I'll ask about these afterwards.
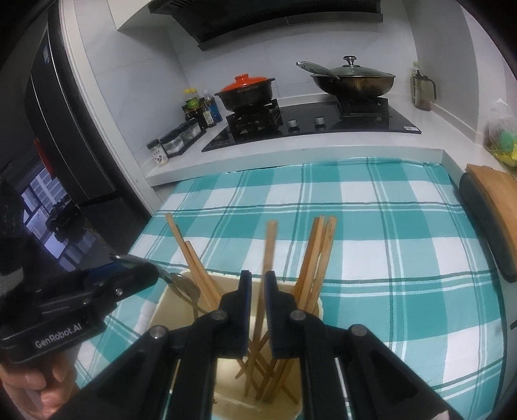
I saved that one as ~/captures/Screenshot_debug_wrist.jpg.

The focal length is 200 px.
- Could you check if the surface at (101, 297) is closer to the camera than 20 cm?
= yes
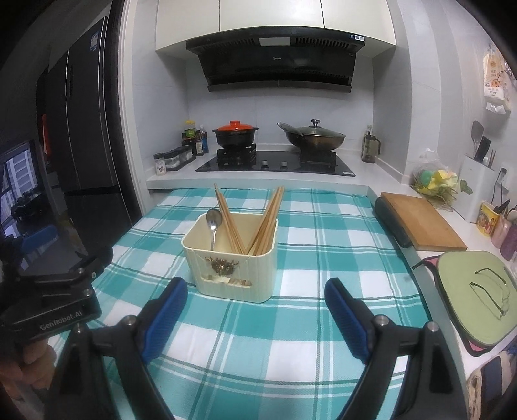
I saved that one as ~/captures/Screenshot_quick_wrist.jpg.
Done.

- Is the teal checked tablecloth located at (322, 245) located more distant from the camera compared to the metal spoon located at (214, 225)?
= yes
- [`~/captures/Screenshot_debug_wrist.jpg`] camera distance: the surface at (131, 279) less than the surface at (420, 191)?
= yes
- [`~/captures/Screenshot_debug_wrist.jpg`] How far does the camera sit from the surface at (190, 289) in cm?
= 19.4
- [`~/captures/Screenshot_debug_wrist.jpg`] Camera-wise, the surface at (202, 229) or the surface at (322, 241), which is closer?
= surface at (322, 241)
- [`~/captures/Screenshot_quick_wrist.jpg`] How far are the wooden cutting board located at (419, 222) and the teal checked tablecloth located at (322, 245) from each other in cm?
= 30.8
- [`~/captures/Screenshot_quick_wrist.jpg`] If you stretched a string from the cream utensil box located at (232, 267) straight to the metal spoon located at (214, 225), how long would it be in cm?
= 13.2
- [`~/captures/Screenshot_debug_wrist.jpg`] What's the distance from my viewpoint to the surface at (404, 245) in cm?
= 26.5
